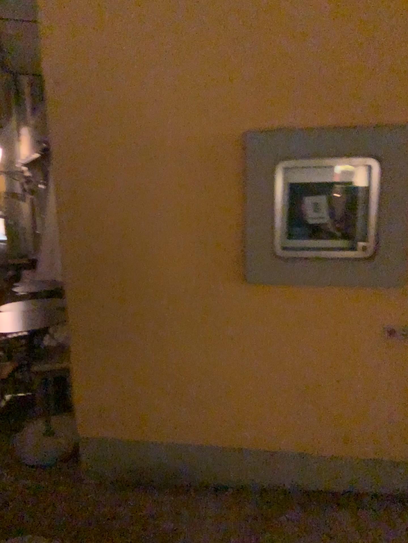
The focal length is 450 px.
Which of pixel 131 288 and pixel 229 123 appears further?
pixel 131 288

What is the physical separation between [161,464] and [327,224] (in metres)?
1.56

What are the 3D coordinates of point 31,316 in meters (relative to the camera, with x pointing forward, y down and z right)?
(3.96, 0.45, -1.51)

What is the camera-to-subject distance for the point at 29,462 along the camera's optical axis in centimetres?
280

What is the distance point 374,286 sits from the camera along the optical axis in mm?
2092

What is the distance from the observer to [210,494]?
7.60ft

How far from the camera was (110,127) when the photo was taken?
2.15 metres

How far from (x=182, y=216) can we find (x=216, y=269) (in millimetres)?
308

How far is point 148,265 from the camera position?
2.25 meters

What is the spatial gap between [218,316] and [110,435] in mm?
922

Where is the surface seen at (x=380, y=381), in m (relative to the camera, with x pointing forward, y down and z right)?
(2.20, 0.57, 0.87)

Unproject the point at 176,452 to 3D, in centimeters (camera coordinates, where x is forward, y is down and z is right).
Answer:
(244, 101, -14)

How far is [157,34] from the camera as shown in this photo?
2.03 metres

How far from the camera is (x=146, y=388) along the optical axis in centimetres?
239

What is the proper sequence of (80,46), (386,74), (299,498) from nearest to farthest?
(386,74) → (80,46) → (299,498)

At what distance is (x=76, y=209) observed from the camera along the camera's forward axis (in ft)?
7.41

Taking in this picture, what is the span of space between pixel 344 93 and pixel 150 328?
56.8 inches

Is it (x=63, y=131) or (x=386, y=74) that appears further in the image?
(x=63, y=131)

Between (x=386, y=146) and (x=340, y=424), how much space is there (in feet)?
4.48

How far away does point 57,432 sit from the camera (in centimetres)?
299

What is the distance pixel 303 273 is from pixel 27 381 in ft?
9.58

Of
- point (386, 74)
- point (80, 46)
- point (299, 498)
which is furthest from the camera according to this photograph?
point (299, 498)

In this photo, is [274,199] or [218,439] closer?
[274,199]
